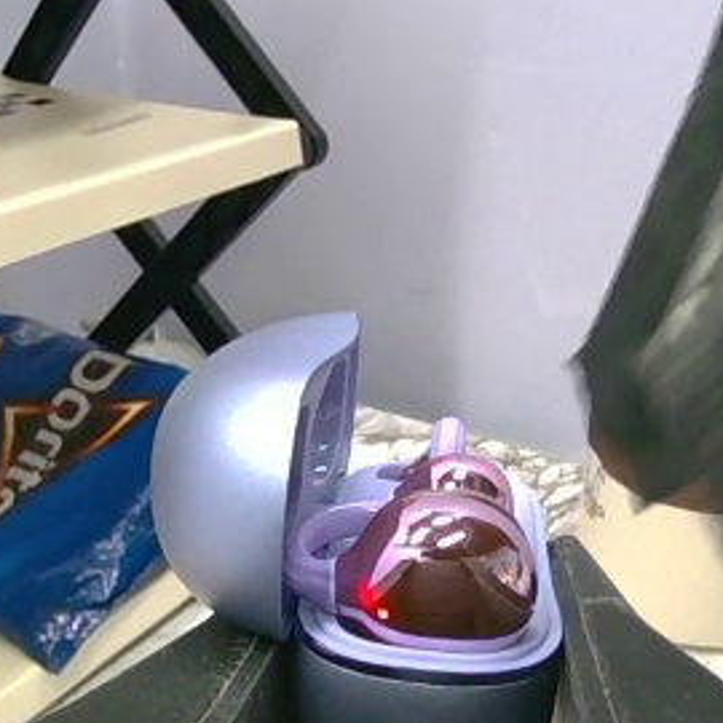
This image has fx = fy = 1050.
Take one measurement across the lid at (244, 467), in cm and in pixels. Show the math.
Physical size ≈ 3.1 cm
Endpoints: (198, 598), (298, 318)
Size in pixels = √((298 - 198)² + (598 - 318)²) = 297 px
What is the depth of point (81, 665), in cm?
49.2
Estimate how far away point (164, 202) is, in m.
0.462
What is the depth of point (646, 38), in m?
0.609
